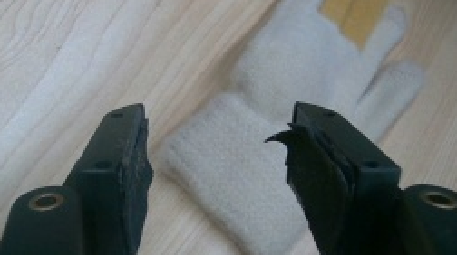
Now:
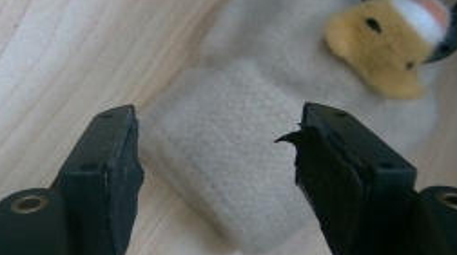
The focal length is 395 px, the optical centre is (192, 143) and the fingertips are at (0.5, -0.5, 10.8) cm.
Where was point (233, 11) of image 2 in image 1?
[262, 39]
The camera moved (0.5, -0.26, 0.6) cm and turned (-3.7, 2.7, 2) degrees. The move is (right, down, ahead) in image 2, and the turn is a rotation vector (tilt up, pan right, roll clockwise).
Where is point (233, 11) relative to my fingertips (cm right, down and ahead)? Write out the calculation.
Match in image 1: (262, 39)
Lens distortion: small
Without the rotation = (262, 39) rotated by (3.7, -2.7, -2) degrees = (240, 10)
Parallax in x = 240 − 233 = 7 px, too small to triangulate
Depth ≈ 20.6 cm
Right of the camera = (x − centre x) × depth ÷ focal length = (233 − 192) × 20.6 ÷ 395 = 2.1 cm
Down from the camera = (y − centre y) × depth ÷ focal length = (11 − 143) × 20.6 ÷ 395 = -6.9 cm
Offset = (right, down, depth) − fingertips = (2.1, -6.9, 20.6) − (0.5, -0.5, 10.8) = (1.6, -6.4, 9.8) cm
Between the fingers? no
